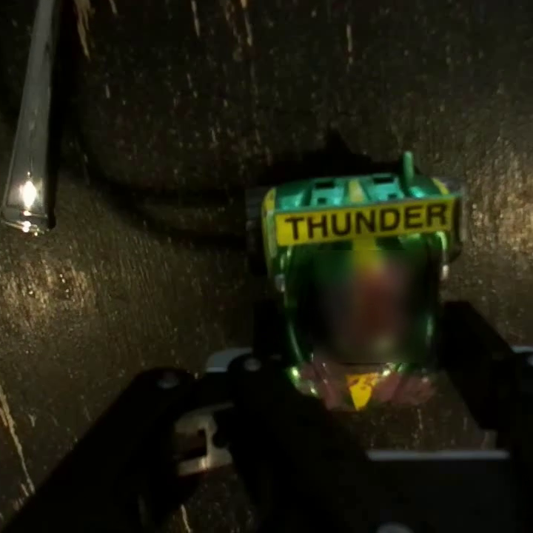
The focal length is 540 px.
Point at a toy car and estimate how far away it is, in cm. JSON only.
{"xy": [361, 232], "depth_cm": 14.4}
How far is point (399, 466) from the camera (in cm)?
9.2
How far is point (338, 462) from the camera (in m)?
0.086
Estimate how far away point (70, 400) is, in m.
0.211
